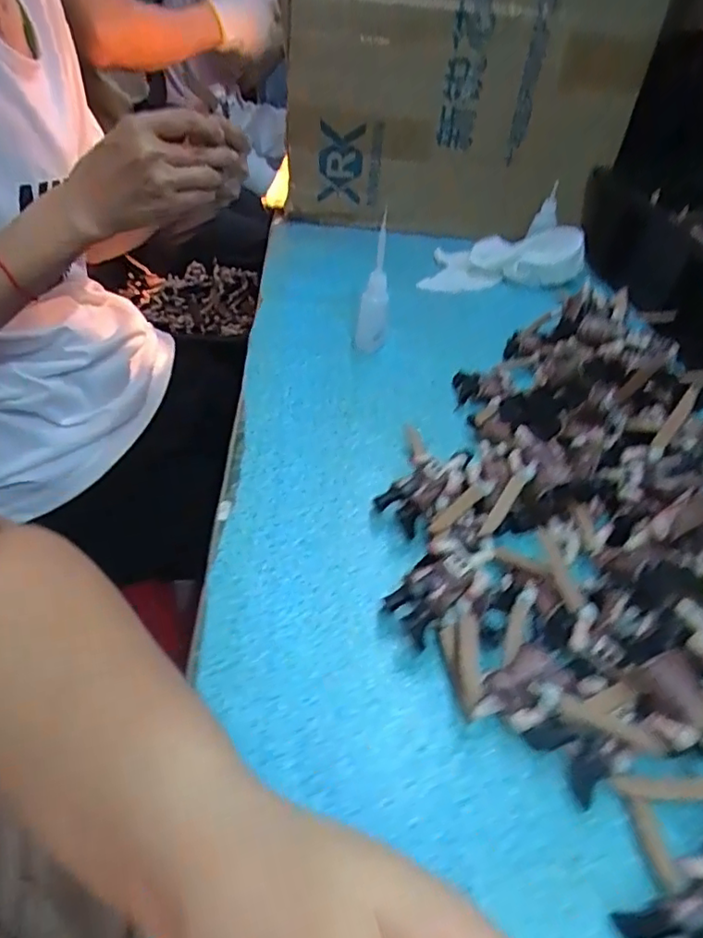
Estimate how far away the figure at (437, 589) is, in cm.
31.5
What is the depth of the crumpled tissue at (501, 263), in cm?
64.4
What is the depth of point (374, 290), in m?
0.487
